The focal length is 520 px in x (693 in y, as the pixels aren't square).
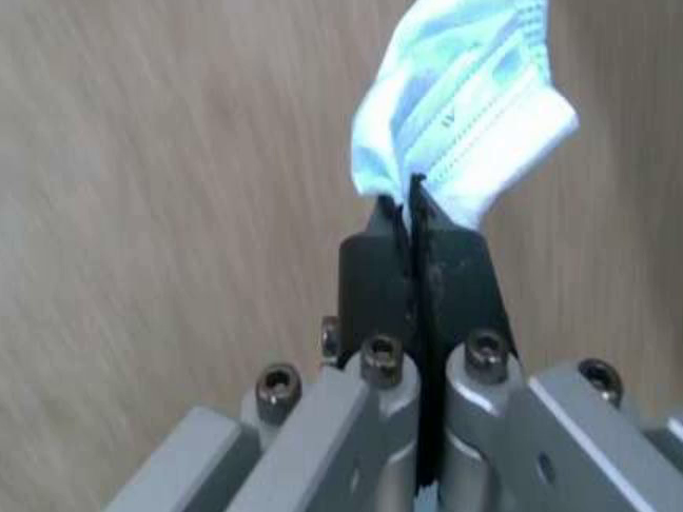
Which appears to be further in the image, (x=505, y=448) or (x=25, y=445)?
(x=25, y=445)

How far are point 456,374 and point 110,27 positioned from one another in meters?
0.347

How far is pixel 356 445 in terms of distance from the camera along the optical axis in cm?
7.9

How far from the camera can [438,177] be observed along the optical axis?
144mm

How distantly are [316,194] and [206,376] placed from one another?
0.097 metres

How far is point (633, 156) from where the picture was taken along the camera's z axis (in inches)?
11.21

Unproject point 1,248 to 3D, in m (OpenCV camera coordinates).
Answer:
(-0.206, -0.004, 0.316)

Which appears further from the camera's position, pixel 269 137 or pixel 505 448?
pixel 269 137

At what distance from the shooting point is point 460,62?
0.141 meters

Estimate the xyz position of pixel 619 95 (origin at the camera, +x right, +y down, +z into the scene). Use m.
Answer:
(0.165, -0.072, 0.296)

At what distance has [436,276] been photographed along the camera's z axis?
11.2 centimetres

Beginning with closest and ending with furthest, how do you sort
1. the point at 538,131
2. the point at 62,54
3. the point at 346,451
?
the point at 346,451 < the point at 538,131 < the point at 62,54

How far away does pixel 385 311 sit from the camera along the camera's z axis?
0.107 metres

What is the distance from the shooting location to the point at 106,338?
0.289 metres

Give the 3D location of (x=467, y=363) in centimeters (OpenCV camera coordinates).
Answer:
(2.3, 1.5, 9.3)

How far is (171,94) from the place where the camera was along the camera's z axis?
33.2cm

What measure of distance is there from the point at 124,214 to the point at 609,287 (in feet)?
0.909

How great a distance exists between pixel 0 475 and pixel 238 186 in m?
0.169

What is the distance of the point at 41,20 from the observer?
0.366 meters

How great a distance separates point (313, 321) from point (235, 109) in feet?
0.387

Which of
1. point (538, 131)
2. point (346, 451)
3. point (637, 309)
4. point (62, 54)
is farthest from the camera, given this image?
point (62, 54)

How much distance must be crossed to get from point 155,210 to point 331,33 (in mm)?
139

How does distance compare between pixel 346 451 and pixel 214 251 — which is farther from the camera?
pixel 214 251
